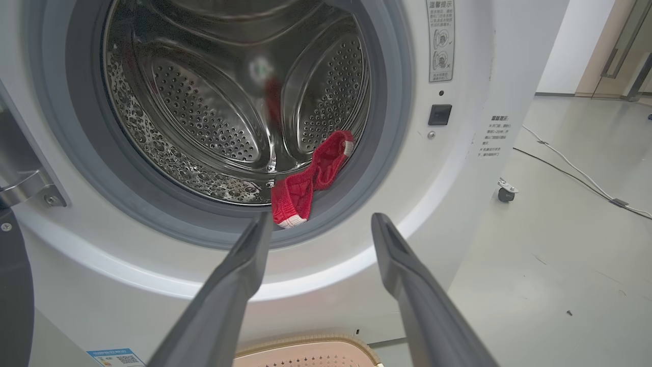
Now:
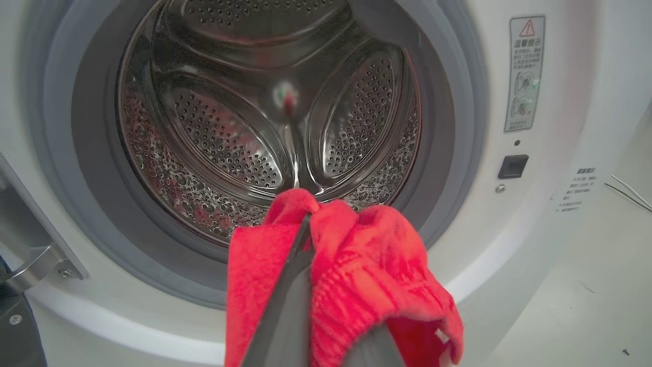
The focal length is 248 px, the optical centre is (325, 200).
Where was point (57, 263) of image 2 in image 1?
[43, 188]
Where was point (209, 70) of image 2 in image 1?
[188, 43]
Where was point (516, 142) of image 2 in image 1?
[440, 93]
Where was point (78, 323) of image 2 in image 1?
[59, 249]
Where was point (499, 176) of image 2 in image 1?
[429, 123]
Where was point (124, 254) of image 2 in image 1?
[104, 182]
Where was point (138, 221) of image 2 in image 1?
[118, 158]
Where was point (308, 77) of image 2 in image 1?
[282, 53]
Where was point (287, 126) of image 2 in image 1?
[263, 101]
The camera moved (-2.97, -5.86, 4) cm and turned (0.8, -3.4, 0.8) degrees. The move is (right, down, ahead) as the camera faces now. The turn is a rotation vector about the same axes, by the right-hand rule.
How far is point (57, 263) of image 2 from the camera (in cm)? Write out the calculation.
Match in image 1: (43, 188)
Lens distortion: too large to triangulate
Depth ≈ 20.0 cm
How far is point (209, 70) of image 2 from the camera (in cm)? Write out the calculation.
Match in image 1: (188, 43)
Lens distortion: too large to triangulate
Depth ≈ 46.0 cm
